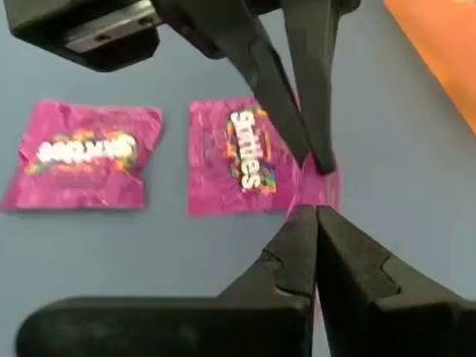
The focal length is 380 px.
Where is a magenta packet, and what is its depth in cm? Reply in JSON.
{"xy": [88, 145], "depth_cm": 22.1}
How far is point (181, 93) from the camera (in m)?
0.253
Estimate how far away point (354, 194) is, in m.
0.218
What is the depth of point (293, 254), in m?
0.073
